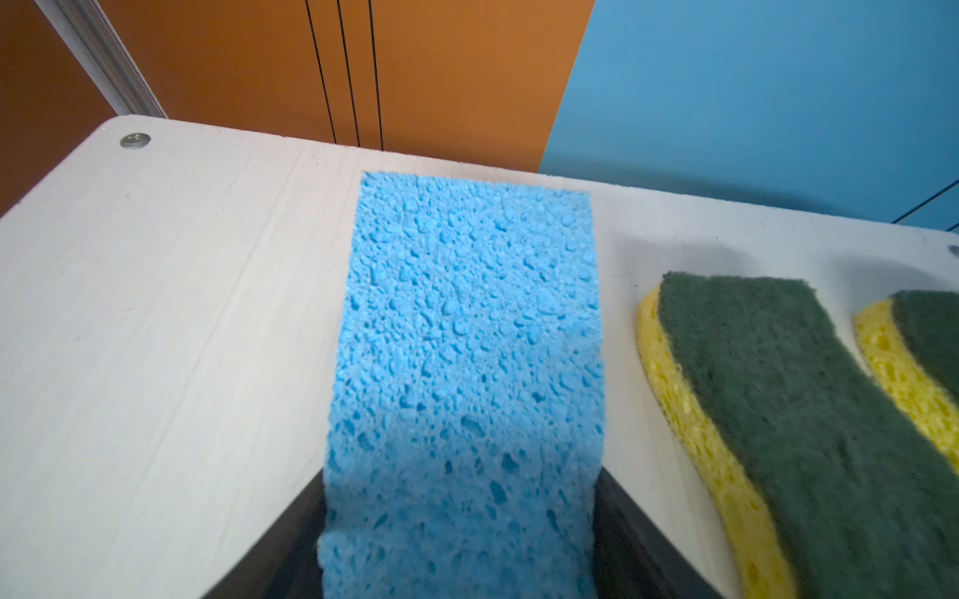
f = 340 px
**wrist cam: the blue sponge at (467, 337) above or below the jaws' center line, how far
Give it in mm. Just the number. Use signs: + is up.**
+36

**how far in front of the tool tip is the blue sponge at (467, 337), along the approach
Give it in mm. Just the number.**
14

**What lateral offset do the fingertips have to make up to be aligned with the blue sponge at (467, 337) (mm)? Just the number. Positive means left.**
-1

